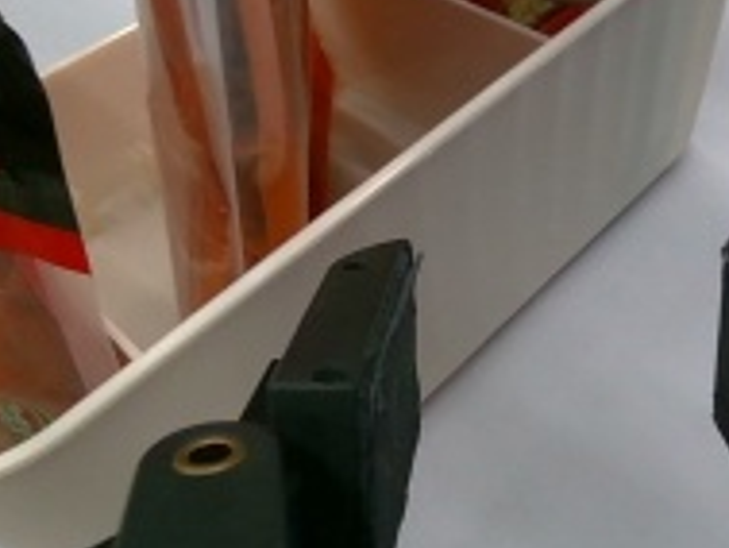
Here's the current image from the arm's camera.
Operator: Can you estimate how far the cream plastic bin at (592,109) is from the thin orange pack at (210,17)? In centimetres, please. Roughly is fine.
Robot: I get 10 cm.
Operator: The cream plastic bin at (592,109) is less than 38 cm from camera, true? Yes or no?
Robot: Yes
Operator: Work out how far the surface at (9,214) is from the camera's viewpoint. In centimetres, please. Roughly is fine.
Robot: I'd say 14 cm.
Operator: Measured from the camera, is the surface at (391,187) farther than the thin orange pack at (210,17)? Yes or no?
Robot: Yes
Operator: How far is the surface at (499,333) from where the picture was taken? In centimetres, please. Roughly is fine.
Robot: The surface at (499,333) sits about 23 cm away.
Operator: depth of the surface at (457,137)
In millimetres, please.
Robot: That's 152 mm.
